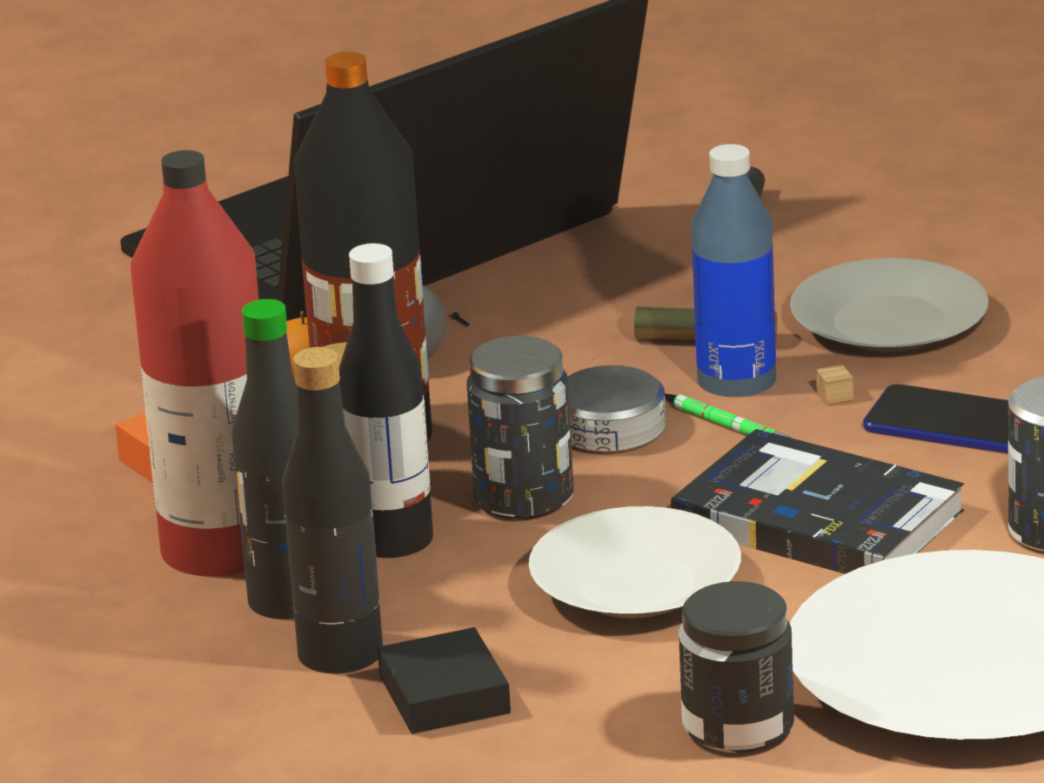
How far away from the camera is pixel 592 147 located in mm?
3523

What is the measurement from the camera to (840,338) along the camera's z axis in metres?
3.335

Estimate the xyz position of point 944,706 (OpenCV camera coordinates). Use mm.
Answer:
(283, 212, 2876)

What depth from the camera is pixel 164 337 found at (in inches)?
118.29

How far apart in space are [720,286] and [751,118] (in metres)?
0.525

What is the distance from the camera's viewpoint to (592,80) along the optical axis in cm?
347.2

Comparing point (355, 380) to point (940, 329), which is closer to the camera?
point (355, 380)

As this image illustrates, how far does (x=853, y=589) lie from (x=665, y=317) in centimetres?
43.8

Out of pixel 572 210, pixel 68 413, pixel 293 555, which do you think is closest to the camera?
pixel 293 555

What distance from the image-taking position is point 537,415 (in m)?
3.095

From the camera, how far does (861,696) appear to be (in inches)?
113.53

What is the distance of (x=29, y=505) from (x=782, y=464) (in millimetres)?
562

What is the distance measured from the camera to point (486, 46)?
11.056ft

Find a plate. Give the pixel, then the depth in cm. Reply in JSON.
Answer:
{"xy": [633, 559], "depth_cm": 307.1}

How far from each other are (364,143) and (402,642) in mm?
395

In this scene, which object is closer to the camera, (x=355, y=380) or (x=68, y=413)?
(x=355, y=380)

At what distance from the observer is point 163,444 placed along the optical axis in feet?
10.014

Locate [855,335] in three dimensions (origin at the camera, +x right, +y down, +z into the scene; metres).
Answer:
(0.262, -0.044, 3.362)
